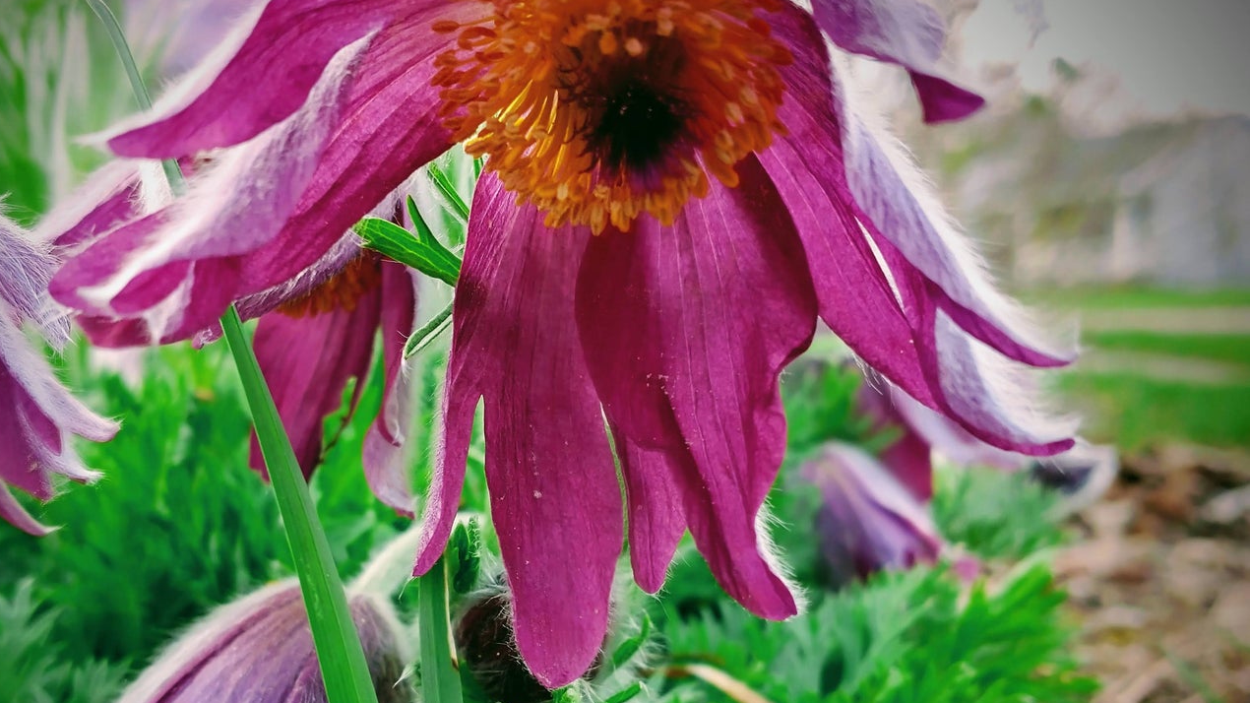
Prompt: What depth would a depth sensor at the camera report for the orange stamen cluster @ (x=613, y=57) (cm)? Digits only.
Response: 9.9

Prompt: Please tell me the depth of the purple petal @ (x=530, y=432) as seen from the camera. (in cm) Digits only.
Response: 10.2

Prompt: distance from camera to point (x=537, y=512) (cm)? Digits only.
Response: 10.1

